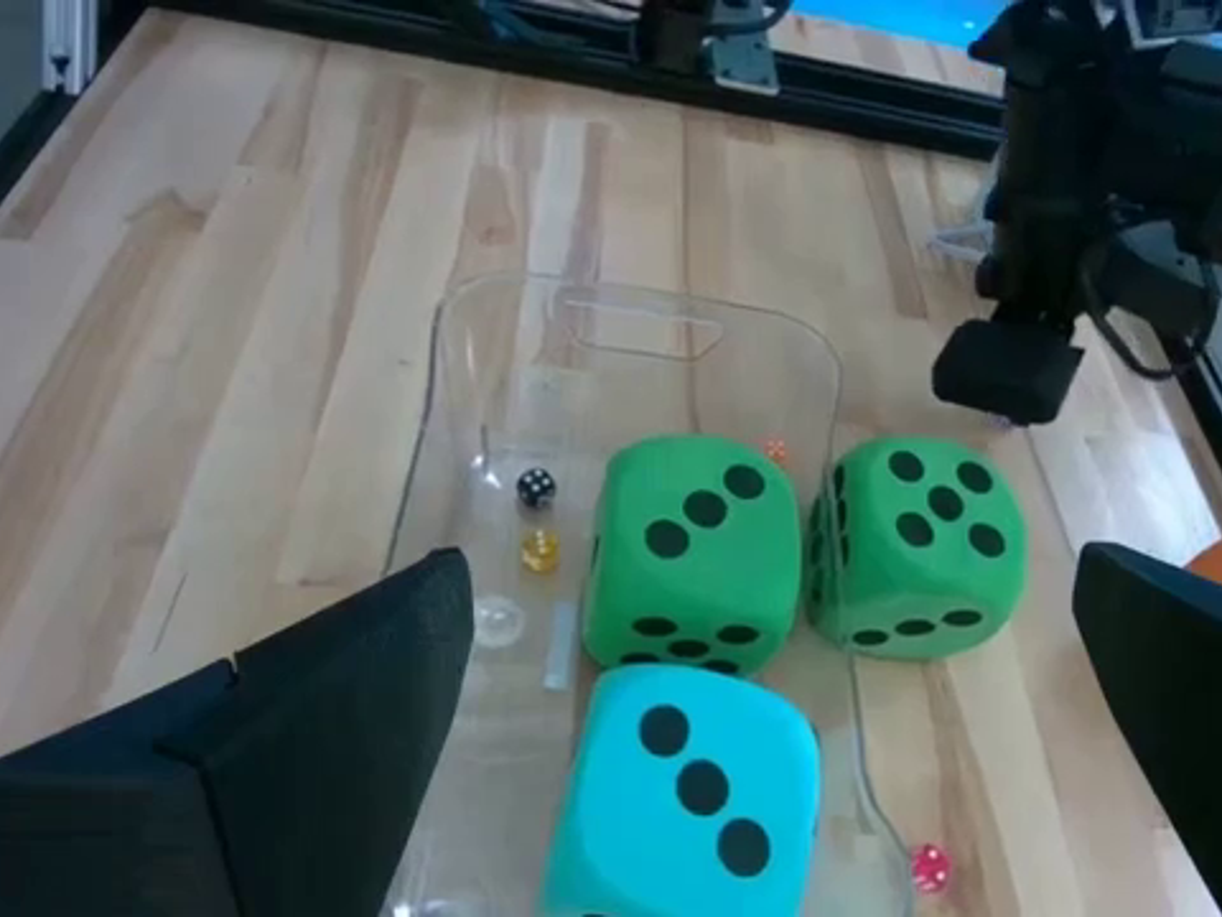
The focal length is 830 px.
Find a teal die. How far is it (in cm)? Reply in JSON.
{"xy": [691, 801], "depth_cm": 25.8}
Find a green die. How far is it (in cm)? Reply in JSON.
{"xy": [698, 551], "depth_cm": 31.1}
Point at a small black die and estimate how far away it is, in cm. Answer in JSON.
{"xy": [538, 487], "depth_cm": 39.2}
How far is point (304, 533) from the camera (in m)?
0.368
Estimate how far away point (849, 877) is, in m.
0.336
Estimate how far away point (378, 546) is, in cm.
37.3
